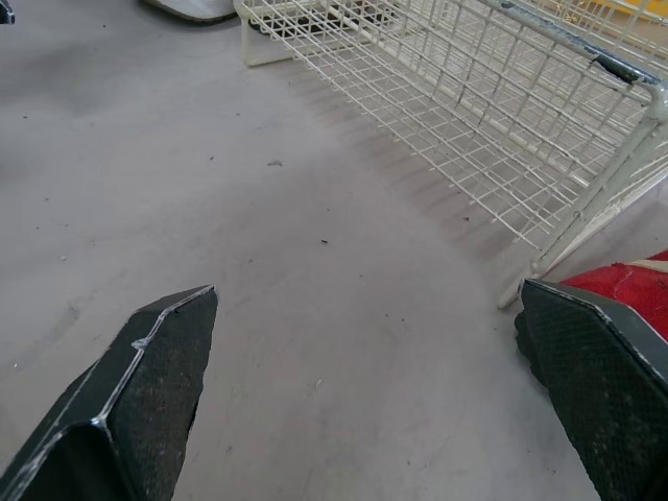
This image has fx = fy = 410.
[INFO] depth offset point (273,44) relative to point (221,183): 0.101 m
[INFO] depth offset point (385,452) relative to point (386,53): -0.168 m
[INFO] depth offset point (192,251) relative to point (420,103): -0.099 m
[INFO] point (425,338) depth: 0.177 m
